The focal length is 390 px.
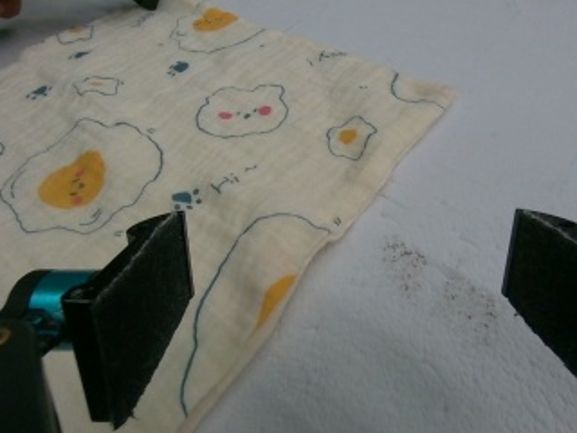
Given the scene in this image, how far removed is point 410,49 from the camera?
255 millimetres

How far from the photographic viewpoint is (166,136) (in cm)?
22.0

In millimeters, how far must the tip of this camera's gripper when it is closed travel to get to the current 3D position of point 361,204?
66

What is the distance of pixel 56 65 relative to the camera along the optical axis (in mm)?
286

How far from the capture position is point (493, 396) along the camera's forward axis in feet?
0.391

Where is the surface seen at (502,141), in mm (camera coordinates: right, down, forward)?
(107, -38, 191)

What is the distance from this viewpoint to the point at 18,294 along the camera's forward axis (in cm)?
7.4

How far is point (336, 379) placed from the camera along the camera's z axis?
128mm

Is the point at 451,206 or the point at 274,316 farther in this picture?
the point at 451,206

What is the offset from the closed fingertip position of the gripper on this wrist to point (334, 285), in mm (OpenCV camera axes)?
(4, 20, 38)

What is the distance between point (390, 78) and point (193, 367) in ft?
0.634

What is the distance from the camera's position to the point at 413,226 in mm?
164

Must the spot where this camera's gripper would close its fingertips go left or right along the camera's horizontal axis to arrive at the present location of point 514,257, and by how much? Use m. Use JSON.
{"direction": "right", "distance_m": 0.040}

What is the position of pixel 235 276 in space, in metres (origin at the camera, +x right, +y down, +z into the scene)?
(-0.021, 0.024, 0.156)

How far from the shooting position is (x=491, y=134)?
19.5cm

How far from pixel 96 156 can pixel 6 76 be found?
134mm

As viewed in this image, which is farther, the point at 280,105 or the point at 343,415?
the point at 280,105

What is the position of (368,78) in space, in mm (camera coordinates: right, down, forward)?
(49, -84, 238)

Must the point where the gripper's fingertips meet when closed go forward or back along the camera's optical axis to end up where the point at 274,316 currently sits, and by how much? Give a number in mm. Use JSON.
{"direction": "forward", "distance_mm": 32}

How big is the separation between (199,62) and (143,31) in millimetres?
76

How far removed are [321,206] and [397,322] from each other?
0.061 metres

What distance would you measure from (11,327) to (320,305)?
100 mm

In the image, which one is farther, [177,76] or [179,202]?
[177,76]

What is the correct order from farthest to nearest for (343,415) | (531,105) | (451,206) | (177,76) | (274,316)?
(177,76)
(531,105)
(451,206)
(274,316)
(343,415)

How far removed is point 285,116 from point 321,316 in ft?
0.401

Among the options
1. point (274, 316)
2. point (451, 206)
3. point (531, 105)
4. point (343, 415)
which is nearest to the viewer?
point (343, 415)

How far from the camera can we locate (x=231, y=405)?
12.6 cm
